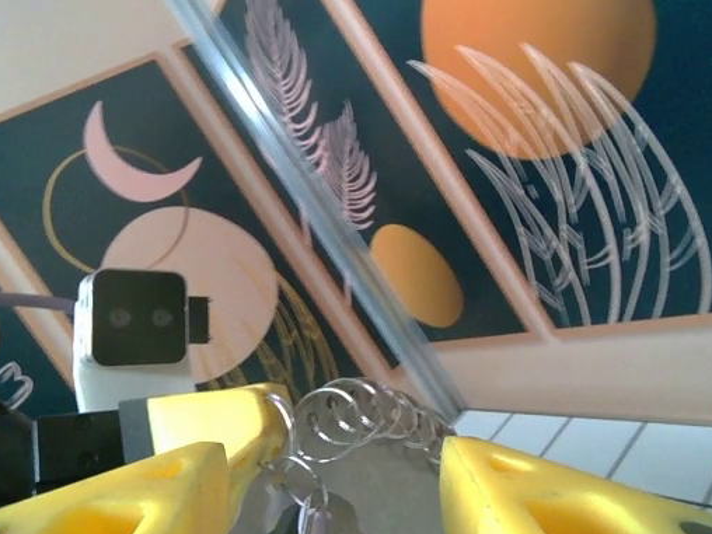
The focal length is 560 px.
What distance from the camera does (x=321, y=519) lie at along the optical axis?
0.151m

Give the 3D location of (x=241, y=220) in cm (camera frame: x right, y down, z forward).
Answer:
(-17.3, -7.0, 83.0)

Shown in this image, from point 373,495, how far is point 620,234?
18.92 inches

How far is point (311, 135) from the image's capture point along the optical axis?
825 millimetres

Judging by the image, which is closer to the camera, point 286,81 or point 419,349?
point 286,81

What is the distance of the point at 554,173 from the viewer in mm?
570

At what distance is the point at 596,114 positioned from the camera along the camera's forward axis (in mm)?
507

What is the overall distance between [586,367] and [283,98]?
1.826 feet

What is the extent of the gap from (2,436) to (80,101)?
0.624 metres

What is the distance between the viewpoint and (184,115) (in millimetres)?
813

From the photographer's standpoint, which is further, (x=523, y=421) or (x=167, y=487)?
(x=523, y=421)

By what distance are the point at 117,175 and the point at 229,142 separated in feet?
0.582

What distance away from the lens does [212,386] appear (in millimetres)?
764

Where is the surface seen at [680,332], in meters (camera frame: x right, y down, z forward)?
(0.322, 0.065, 0.568)

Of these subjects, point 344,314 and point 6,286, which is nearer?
point 6,286

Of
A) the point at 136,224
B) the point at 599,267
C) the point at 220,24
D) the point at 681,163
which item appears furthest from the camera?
the point at 220,24

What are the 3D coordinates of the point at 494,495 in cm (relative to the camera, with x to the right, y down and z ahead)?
(1.7, 2.9, 7.1)

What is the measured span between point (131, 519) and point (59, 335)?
70.6 centimetres

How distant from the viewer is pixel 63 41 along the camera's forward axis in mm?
743

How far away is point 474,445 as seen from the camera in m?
0.086

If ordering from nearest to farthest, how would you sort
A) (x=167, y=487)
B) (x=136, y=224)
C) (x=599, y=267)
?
(x=167, y=487) → (x=599, y=267) → (x=136, y=224)

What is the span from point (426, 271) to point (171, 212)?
0.377 meters

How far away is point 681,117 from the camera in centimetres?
46.0
